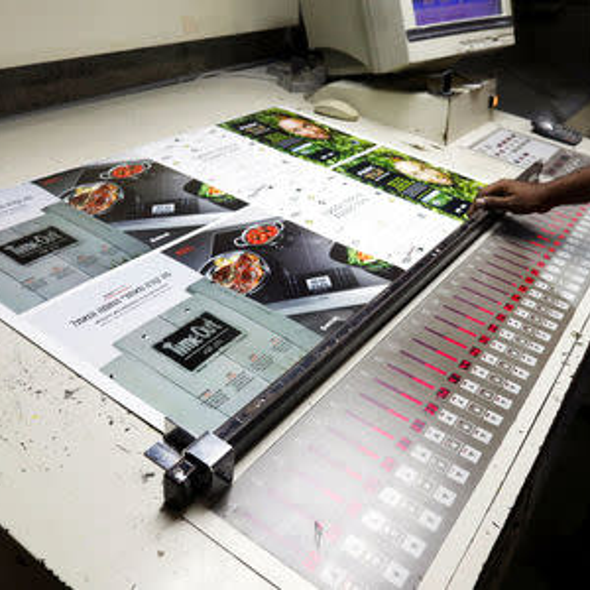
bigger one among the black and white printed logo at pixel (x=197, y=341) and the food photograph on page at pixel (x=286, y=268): the food photograph on page
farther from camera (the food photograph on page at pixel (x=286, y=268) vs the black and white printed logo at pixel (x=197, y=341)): the food photograph on page
